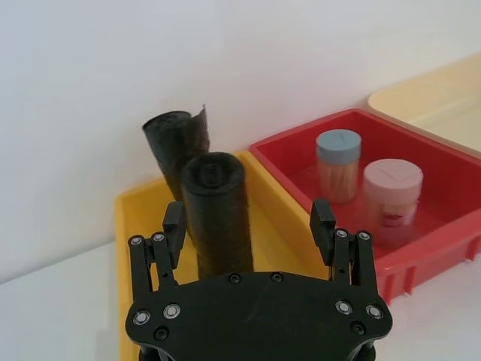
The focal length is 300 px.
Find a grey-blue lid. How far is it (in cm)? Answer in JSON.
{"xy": [338, 147], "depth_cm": 33.6}
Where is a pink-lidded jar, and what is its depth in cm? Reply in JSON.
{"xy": [393, 180], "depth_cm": 27.2}
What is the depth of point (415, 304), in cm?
26.0
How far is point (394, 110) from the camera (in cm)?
47.1
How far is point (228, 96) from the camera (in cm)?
37.8
